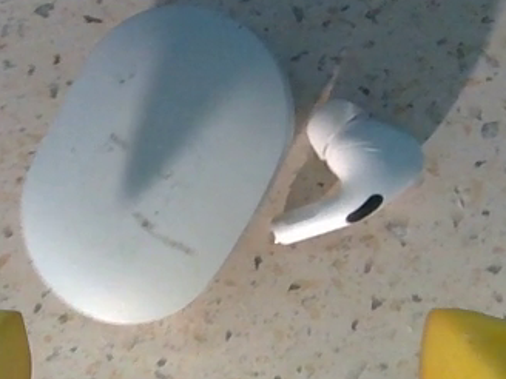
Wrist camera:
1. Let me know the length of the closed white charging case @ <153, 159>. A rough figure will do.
2 inches
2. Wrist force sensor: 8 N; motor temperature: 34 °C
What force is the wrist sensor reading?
The wrist force sensor reads 8 N.
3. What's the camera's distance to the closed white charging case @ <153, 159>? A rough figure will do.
4 inches
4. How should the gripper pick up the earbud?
Gently, with a light grip
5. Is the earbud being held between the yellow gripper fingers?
No, it is lying on the speckled surface.
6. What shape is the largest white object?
A rounded oval
